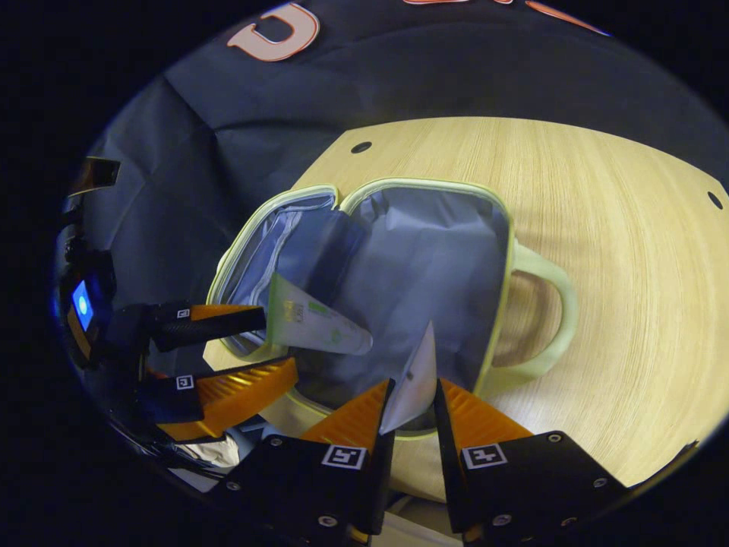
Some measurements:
(1) What is the distance between the camera and the spot at (x=505, y=339)?
Solution: 20.7 cm.
(2) Can you tell how far the spot at (x=429, y=245) is from the camera?
Solution: 29.4 cm.
(3) The spot at (x=247, y=210) — depth?
Solution: 76.7 cm.
(4) Guess how far the spot at (x=254, y=156) is from the lens.
Solution: 70.1 cm.
(5) What distance separates the spot at (x=543, y=338) from the camera?
Solution: 18.7 cm.
(6) How far does the spot at (x=425, y=218) lie from the point of view of this shot?
Solution: 30.4 cm.
